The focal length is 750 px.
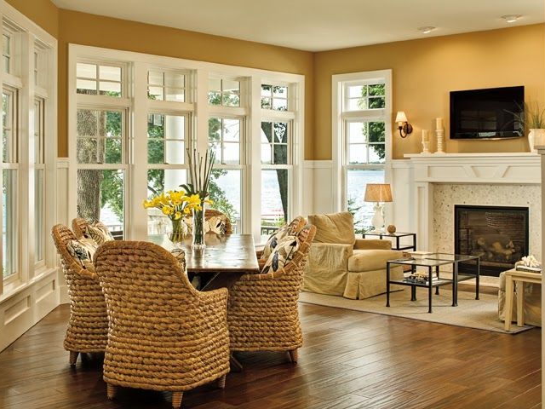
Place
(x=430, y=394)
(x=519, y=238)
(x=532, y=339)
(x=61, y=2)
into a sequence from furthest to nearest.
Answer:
(x=519, y=238), (x=61, y=2), (x=532, y=339), (x=430, y=394)

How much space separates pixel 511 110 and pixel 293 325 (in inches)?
177

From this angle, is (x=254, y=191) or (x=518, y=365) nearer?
(x=518, y=365)

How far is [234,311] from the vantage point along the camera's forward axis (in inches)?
190

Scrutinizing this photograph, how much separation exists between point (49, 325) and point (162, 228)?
208cm

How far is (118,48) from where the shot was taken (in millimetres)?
7679

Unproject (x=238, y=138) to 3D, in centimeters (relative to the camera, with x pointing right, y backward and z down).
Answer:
(-42, -908, -80)

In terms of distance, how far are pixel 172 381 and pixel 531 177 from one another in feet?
17.5

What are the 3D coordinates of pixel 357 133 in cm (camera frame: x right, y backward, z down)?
(109, -965, -92)

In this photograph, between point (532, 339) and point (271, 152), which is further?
point (271, 152)

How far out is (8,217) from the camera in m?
5.94

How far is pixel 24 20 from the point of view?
5918 mm

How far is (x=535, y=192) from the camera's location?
26.8 ft

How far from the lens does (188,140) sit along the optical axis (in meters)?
8.44

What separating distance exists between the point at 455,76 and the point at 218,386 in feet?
18.2

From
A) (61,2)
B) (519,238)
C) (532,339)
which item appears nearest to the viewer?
(532,339)

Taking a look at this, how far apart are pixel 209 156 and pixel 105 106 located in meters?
1.44

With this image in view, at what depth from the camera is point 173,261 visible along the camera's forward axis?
3.77m

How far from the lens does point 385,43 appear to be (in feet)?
30.2

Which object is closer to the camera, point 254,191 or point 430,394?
point 430,394

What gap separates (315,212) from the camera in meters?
9.89

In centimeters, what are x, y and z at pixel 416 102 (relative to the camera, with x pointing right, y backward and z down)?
(172, -896, -122)

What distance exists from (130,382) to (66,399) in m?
0.43
